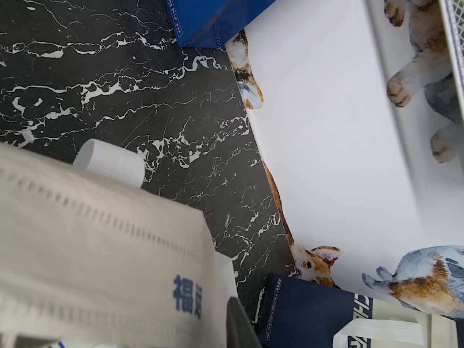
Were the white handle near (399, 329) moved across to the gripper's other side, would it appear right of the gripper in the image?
No.

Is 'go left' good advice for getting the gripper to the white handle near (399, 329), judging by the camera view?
No.

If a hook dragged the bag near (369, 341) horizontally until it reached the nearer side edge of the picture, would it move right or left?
Right.

